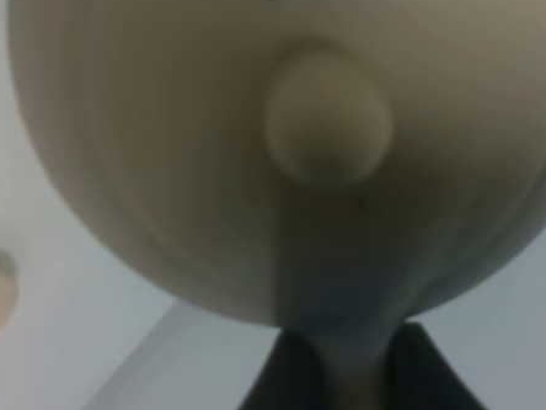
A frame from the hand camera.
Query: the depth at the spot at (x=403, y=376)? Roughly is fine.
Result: ~0.10 m
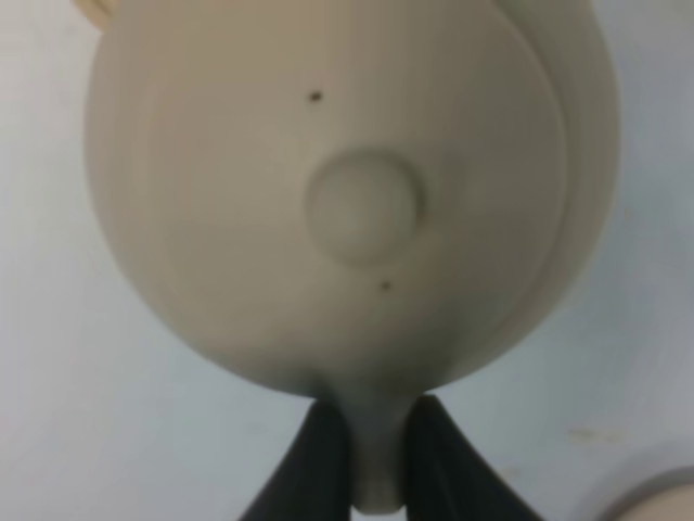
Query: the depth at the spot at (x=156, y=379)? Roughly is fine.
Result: ~0.23 m
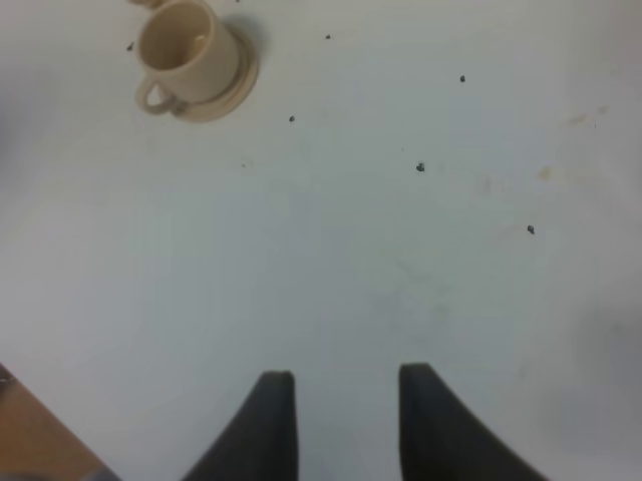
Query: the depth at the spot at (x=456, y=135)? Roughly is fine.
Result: ~0.35 m
